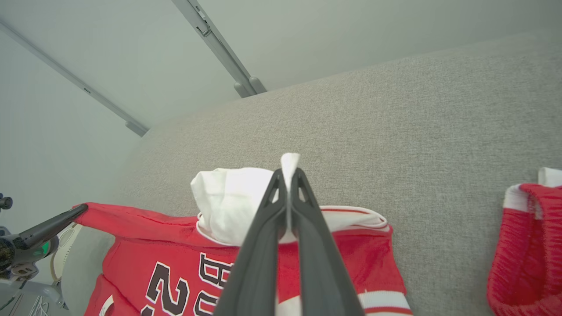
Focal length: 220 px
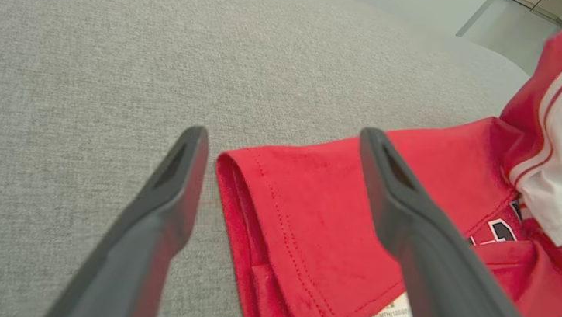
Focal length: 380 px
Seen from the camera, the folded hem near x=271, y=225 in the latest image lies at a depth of 18.4 centimeters.
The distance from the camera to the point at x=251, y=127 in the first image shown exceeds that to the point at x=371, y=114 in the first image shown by 10.8 centimeters.
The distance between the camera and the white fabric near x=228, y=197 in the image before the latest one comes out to 13.9 centimeters.
